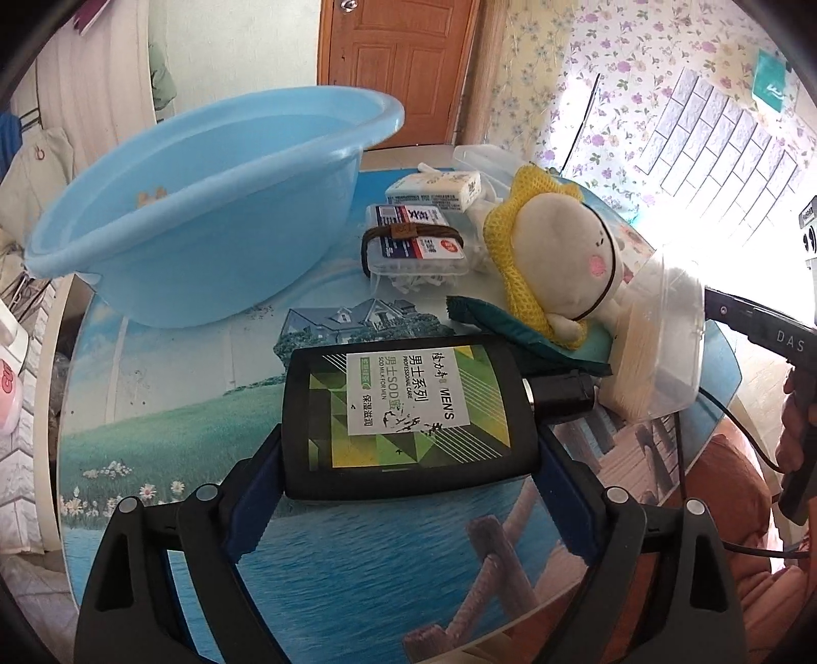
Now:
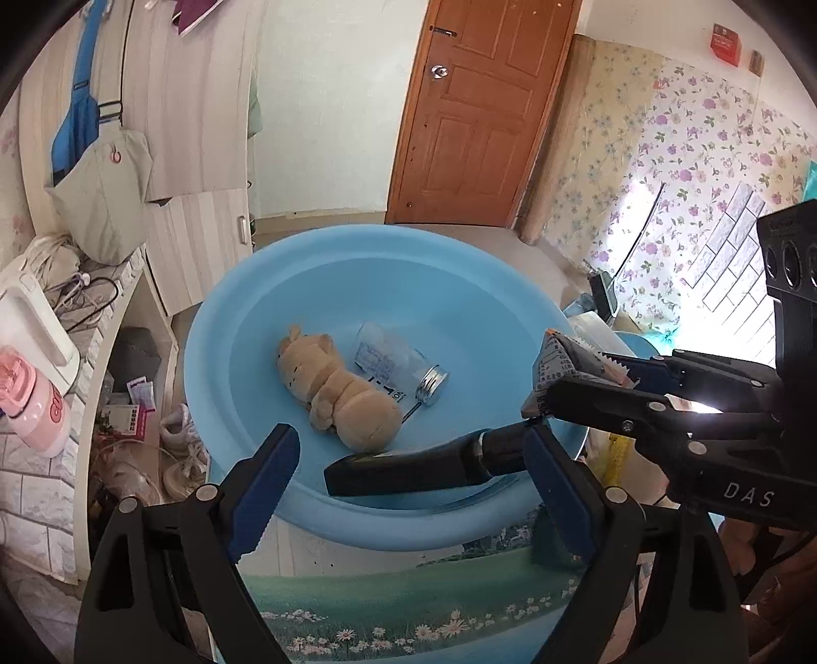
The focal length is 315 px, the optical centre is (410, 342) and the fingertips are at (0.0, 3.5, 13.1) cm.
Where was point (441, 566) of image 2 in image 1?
[253, 392]
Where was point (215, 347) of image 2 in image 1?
[64, 220]
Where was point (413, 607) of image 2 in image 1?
[217, 448]
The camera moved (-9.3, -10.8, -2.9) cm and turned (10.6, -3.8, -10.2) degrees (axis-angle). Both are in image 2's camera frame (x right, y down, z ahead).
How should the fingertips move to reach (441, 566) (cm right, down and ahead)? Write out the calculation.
Match in image 1: (253, 392)
Lens distortion: too large to triangulate
Estimated depth ≈ 16.4 cm
Right of the camera ≈ 2.0 cm
Down from the camera ≈ 14.4 cm
From the fingertips = (right, down, depth) − fingertips = (2.0, 14.4, 16.4) − (0.0, 3.5, 13.1) = (2.0, 10.9, 3.3) cm
Would the fingertips close on that exact spot? no
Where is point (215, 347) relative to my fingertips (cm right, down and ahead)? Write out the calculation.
Match in image 1: (64, 220)
Lens distortion: too large to triangulate
Estimated depth ≈ 15.6 cm
Right of the camera ≈ -11.2 cm
Down from the camera ≈ 0.3 cm
From the fingertips = (right, down, depth) − fingertips = (-11.2, 0.3, 15.6) − (0.0, 3.5, 13.1) = (-11.2, -3.2, 2.5) cm
Would the fingertips close on that exact spot? no
